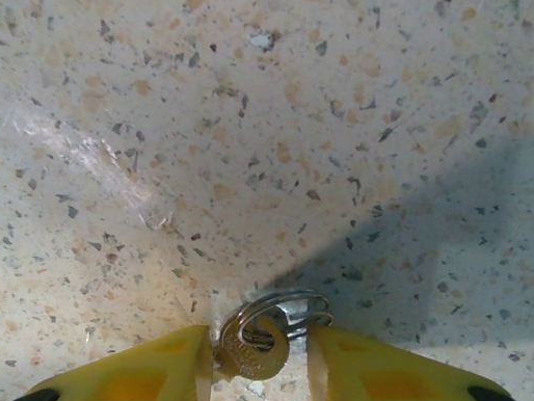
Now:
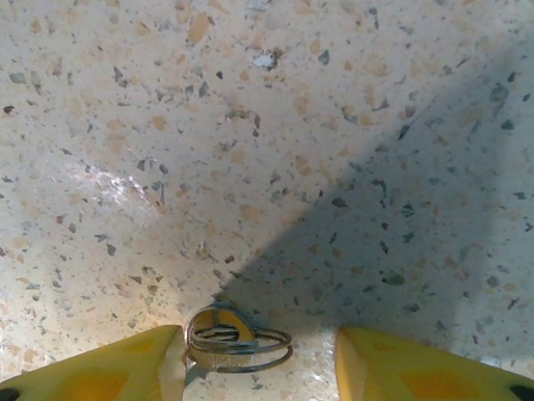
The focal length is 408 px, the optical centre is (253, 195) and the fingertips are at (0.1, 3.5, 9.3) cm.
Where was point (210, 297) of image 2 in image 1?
[170, 271]
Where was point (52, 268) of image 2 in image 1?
[4, 223]
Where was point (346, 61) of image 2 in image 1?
[342, 56]
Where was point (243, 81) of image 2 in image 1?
[237, 58]
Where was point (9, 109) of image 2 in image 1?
out of view
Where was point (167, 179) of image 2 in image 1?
[143, 147]
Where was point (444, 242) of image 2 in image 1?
[405, 245]
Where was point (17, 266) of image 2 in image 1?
out of view
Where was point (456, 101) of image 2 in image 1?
[439, 112]
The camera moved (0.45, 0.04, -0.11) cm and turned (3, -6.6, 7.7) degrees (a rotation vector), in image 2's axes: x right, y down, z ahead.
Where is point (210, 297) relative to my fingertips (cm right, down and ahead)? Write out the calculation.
Match in image 1: (170, 271)
Lens distortion: small
With the camera's turn undone = (170, 271) rotated by (-3, 6.6, -7.7) degrees = (229, 299)
Parallax in x = 229 − 210 = 19 px
Pixels from centre = 229 − 253 = -24 px
Depth = (focal length × move right − pixels from centre × move ahead) ÷ parallax = (408 × 0.45 − (-24) × (-0.11)) ÷ 19 = (183.6 − 2.64) ÷ 19 = 180.96 ÷ 19 = 9.5 cm
Right of the camera = (x − centre x) × depth ÷ focal length = (210 − 253) × 9.5 ÷ 408 = -1.0 cm
Down from the camera = (y − centre y) × depth ÷ focal length = (297 − 195) × 9.5 ÷ 408 = 2.4 cm
Offset = (right, down, depth) − fingertips = (-1.0, 2.4, 9.5) − (0.1, 3.5, 9.3) = (-1.1, -1.1, 0.2) cm
Would the fingertips close on that exact spot? maybe
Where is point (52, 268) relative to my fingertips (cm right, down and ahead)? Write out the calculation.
Match in image 1: (4, 223)
Lens distortion: small
With the camera's turn undone = (4, 223) rotated by (-3, 6.6, -7.7) degrees = (70, 271)
Parallax in x = 70 − 52 = 18 px
Pixels from centre = 70 − 253 = -183 px
Depth = (focal length × move right − pixels from centre × move ahead) ÷ parallax = (408 × 0.45 − (-183) × (-0.11)) ÷ 18 = (183.6 − 20.13) ÷ 18 = 163.47 ÷ 18 = 9.1 cm
Right of the camera = (x − centre x) × depth ÷ focal length = (52 − 253) × 9.1 ÷ 408 = -4.5 cm
Down from the camera = (y − centre y) × depth ÷ focal length = (268 − 195) × 9.1 ÷ 408 = 1.6 cm
Offset = (right, down, depth) − fingertips = (-4.5, 1.6, 9.1) − (0.1, 3.5, 9.3) = (-4.6, -1.9, -0.2) cm
Would the fingertips close on that exact spot? maybe
